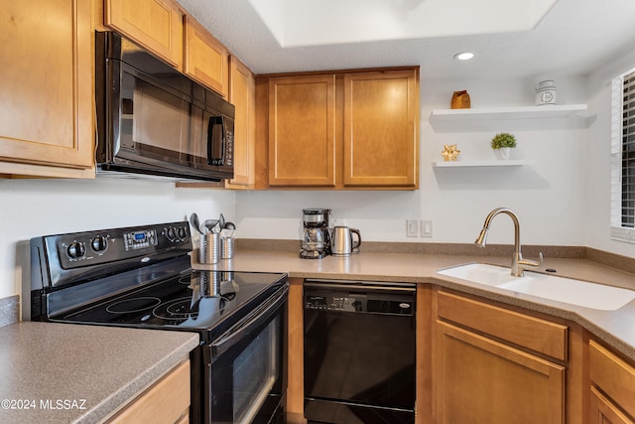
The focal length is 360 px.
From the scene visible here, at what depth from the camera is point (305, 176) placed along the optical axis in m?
2.22

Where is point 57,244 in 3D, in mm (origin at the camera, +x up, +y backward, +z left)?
(-107, -1161, 850)

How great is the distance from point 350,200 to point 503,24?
130 cm

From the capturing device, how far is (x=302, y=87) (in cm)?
221

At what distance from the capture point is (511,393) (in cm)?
145

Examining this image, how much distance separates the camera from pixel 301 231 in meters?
2.53

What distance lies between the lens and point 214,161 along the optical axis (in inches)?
61.8

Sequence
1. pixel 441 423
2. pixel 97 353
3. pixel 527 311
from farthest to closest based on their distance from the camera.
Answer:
pixel 441 423, pixel 527 311, pixel 97 353

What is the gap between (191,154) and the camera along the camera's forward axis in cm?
142

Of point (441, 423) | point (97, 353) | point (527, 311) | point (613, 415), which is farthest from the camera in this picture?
point (441, 423)

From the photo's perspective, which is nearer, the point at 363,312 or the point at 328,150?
the point at 363,312

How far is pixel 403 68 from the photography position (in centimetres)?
210

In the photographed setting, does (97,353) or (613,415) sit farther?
(613,415)

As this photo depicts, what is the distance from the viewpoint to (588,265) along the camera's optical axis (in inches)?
78.4

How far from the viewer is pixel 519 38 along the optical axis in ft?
5.59

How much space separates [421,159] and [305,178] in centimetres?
80

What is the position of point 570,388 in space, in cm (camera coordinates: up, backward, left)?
(-63, -126, -90)

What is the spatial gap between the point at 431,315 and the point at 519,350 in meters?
0.42

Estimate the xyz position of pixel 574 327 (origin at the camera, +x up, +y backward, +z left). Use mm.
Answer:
(-400, -1238, -896)

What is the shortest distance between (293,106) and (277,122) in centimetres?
14

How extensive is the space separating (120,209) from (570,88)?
261cm

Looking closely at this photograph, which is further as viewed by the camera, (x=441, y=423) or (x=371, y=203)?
(x=371, y=203)

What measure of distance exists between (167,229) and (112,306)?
0.49 meters
